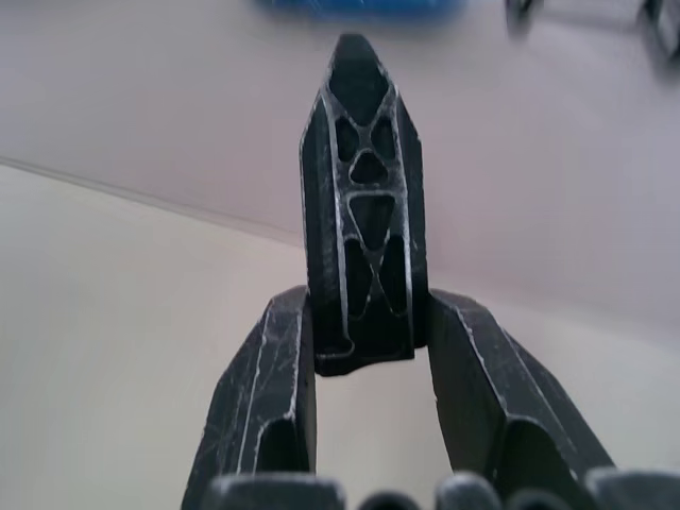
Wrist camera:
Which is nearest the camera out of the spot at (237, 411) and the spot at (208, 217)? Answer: The spot at (237, 411) is nearer.
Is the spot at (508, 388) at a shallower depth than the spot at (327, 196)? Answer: yes
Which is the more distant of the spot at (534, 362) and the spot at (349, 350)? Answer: The spot at (349, 350) sits farther back.
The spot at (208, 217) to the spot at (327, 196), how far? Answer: About 13.8 cm.
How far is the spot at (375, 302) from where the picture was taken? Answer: Roughly 8.6 cm from the viewpoint.
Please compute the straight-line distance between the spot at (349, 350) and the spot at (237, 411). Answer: It comes to 3.2 cm.
